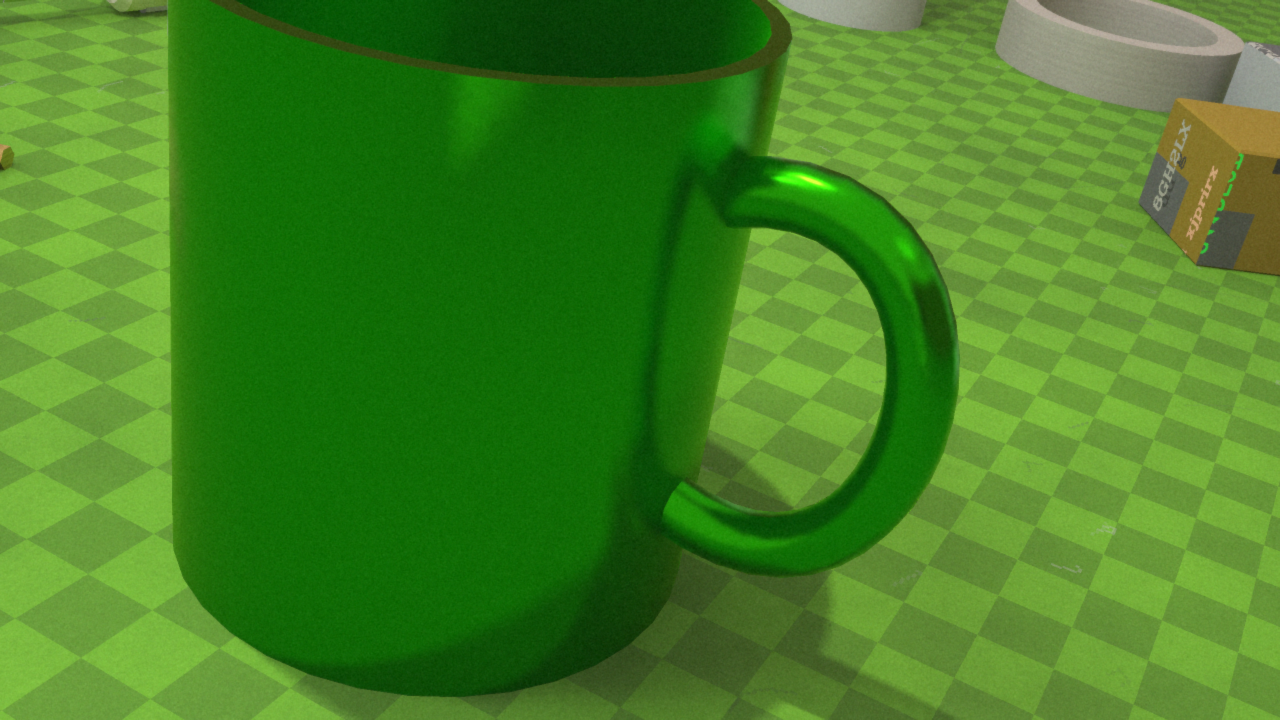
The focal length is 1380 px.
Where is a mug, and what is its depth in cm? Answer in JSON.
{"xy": [494, 326], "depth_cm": 17.5}
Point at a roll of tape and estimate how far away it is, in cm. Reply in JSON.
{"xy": [1119, 58], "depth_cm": 54.1}
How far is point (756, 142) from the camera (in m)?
0.189
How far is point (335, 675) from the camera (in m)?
0.204
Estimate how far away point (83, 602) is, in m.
0.210
